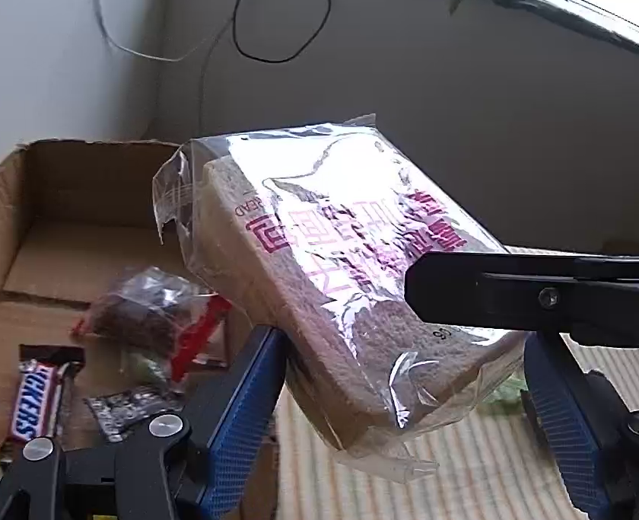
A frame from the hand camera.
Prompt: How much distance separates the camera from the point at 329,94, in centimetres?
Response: Approximately 68.4cm.

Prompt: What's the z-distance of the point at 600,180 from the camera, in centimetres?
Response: It's 80.4cm away.

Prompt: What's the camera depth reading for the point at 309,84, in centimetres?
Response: Around 67.2cm.

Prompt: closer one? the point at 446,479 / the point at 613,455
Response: I'd say the point at 613,455.

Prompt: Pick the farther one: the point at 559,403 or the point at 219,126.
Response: The farther one is the point at 219,126.

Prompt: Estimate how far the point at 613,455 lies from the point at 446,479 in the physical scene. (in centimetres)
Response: approx 18.2cm

